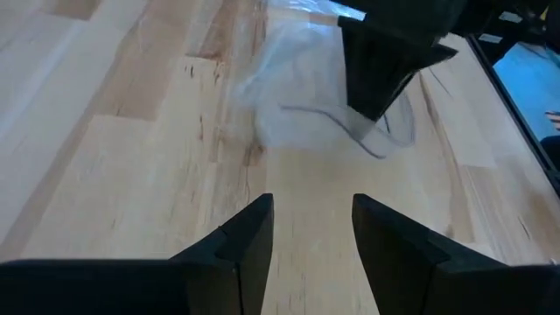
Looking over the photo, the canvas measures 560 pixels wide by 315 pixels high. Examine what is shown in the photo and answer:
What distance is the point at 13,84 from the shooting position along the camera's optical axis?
0.690 ft

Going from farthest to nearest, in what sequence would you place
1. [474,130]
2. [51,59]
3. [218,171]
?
[474,130] > [51,59] > [218,171]

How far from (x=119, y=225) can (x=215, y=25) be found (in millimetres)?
224

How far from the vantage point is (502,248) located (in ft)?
0.713

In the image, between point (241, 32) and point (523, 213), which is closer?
point (523, 213)

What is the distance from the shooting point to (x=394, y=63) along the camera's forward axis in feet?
0.519

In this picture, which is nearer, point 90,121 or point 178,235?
point 178,235

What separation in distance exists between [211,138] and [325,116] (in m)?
0.104

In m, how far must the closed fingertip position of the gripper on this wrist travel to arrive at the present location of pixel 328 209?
0.101

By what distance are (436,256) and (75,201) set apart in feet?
0.646

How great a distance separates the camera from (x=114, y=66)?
0.240m

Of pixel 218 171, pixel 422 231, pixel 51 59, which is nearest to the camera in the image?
pixel 422 231

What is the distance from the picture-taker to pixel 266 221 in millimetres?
88

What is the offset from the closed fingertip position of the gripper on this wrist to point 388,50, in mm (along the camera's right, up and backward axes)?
(48, 79, -45)

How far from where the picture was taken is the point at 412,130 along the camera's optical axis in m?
0.272

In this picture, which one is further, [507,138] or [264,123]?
[507,138]

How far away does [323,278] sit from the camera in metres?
0.179

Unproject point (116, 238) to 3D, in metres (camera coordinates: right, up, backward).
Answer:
(-0.099, -0.046, -0.167)

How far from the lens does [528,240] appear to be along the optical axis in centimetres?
22.7

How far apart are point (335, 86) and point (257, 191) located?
14.5cm

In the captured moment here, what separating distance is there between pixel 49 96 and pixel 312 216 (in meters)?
0.216

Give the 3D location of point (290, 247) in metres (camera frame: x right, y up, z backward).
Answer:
(0.005, -0.057, -0.186)

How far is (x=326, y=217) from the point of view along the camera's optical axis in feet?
0.666

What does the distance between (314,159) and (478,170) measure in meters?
0.159

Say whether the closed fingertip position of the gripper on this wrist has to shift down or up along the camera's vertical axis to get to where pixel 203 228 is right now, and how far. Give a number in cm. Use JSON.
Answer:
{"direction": "down", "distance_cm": 2.5}

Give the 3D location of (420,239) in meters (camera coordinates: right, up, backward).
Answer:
(0.033, -0.019, -0.068)

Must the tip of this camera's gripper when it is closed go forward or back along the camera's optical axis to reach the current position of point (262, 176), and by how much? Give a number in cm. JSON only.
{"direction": "forward", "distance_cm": 10.1}
